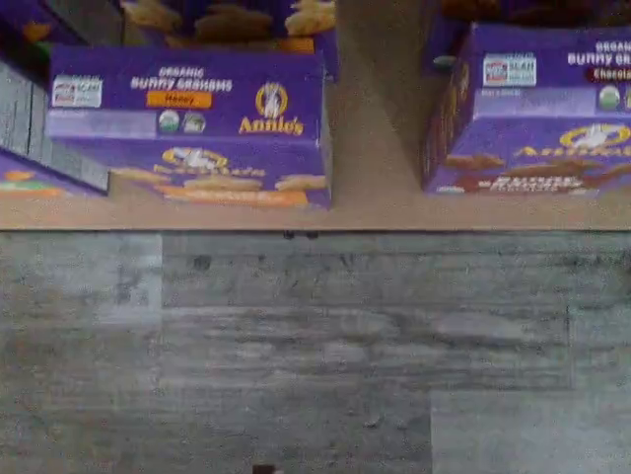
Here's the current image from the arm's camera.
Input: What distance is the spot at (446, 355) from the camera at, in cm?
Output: 54 centimetres
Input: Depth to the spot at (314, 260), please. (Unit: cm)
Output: 56 centimetres
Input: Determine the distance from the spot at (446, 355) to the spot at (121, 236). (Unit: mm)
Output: 323 millimetres
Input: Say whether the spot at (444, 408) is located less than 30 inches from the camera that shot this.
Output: yes
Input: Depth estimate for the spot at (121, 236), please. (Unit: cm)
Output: 57 centimetres
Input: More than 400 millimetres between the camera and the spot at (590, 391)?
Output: yes
